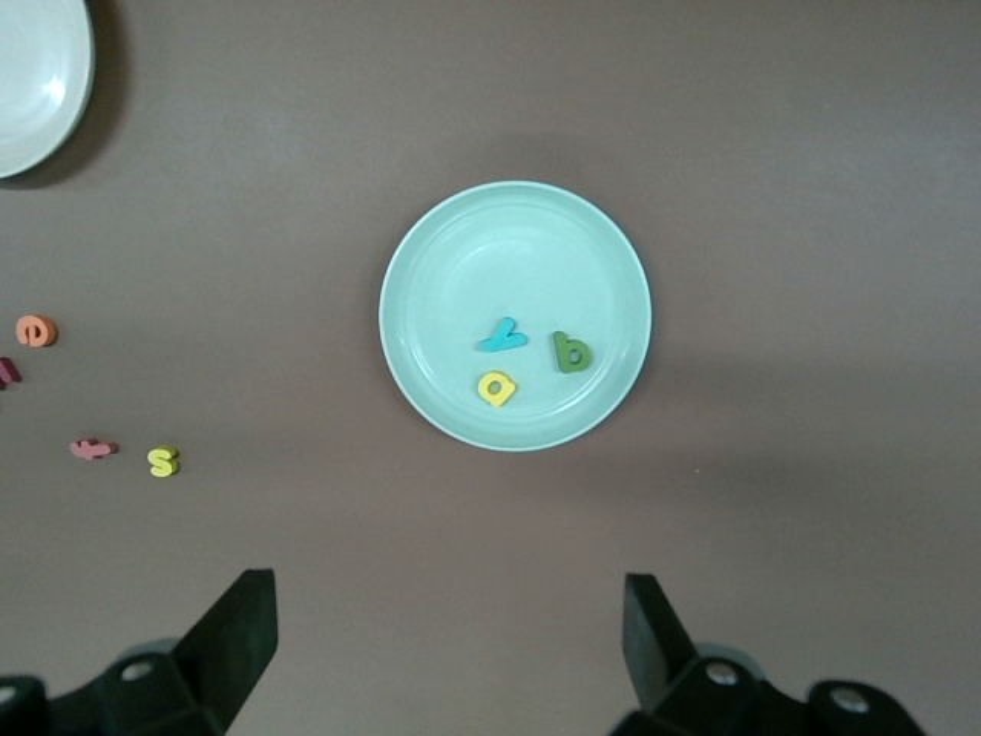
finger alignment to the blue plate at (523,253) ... right 4 centimetres, then up 11 centimetres
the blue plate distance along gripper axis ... 29 centimetres
